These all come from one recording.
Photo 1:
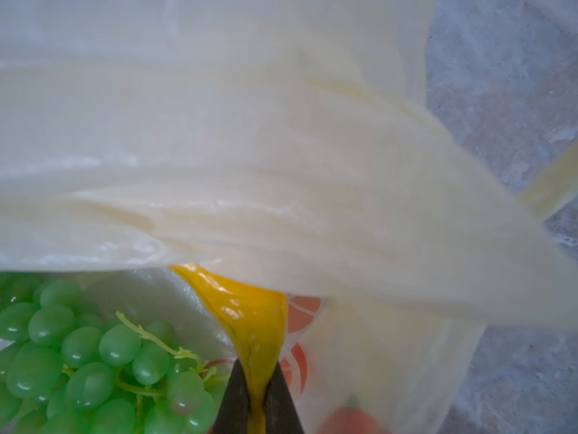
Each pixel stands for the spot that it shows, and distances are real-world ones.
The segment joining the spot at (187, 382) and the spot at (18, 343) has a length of 9.4 cm.
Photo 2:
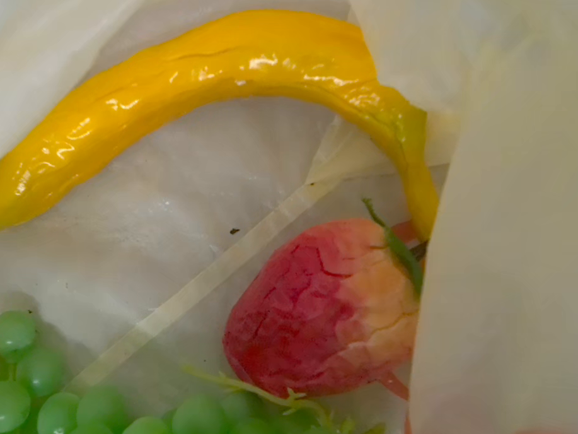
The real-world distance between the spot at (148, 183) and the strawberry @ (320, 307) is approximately 9.4 cm.
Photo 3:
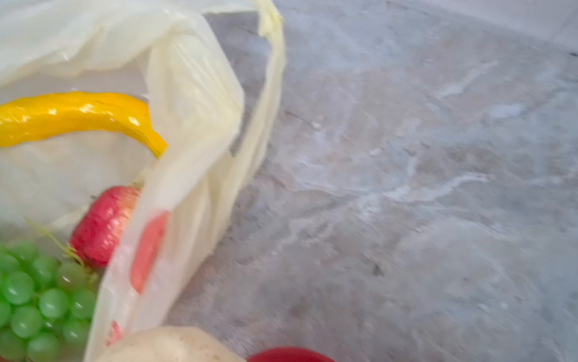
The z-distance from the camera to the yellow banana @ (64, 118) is 27.6 cm.
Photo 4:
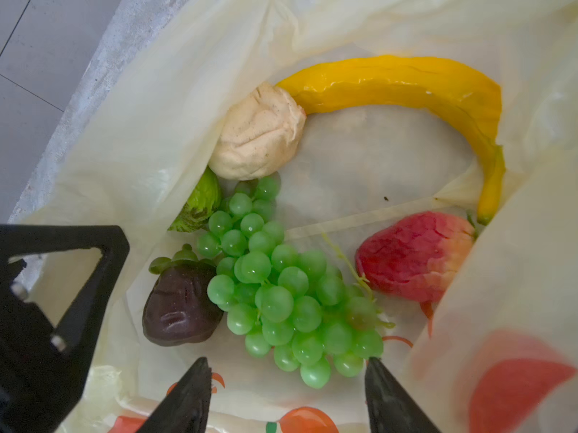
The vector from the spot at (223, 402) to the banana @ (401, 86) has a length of 26.0 cm.
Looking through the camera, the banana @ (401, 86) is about 17.2 cm away.
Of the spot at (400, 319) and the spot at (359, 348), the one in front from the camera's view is the spot at (359, 348).
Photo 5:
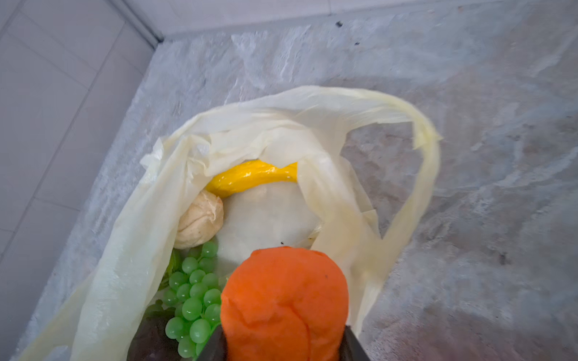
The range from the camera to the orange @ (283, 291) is 7.6 cm.
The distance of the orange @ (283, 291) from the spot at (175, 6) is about 55.9 cm.
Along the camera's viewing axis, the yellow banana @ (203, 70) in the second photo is 15.4 cm out.
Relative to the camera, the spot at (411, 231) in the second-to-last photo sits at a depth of 14.8 cm.
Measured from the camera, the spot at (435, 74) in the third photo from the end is 40.6 cm away.
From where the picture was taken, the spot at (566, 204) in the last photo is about 20.4 cm away.
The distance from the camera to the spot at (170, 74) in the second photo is 15.2 cm.
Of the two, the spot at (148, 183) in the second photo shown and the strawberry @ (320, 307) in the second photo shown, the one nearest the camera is the strawberry @ (320, 307) in the second photo shown.
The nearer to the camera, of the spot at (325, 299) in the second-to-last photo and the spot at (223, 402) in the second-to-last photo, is the spot at (325, 299) in the second-to-last photo.
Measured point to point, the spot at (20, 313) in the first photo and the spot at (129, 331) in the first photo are 6.1 cm apart.
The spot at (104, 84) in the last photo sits 50.3 cm from the camera.
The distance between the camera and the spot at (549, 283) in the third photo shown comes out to 32.7 cm.
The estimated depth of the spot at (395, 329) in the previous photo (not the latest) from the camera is 16.6 cm.
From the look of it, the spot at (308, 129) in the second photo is 18.5 cm from the camera.
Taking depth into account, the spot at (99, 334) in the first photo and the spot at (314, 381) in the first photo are 14.0 cm apart.
